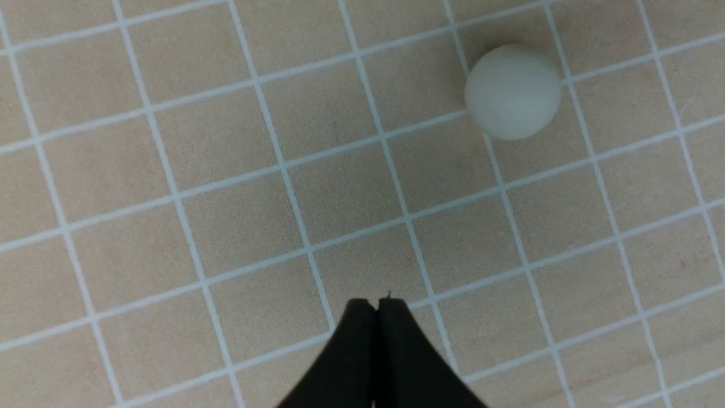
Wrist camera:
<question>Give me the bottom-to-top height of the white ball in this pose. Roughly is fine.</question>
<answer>36 mm</answer>
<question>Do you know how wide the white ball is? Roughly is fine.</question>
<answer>39 mm</answer>
